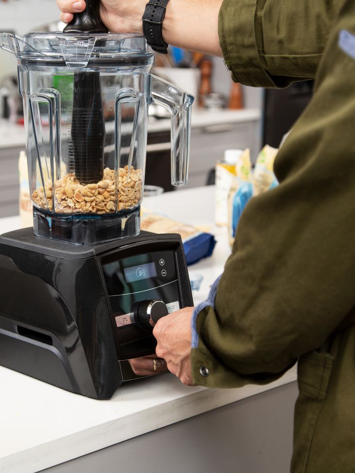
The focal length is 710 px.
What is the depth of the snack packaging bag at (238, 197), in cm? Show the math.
Endpoints: (249, 150), (230, 245)
Physical size ≈ 21.6 cm
Apparent size = √((249 − 230)² + (245 − 150)²) = 97 px
Depth = focal length × physical size / apparent size = 710 × 21.6 / 97 = 158.1 cm
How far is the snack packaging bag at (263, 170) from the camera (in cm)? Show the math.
Endpoints: (265, 145), (265, 191)
Physical size ≈ 10.9 cm
Apparent size = 191 − 145 = 46 px
Depth = focal length × physical size / apparent size = 710 × 10.9 / 46 = 168.2 cm
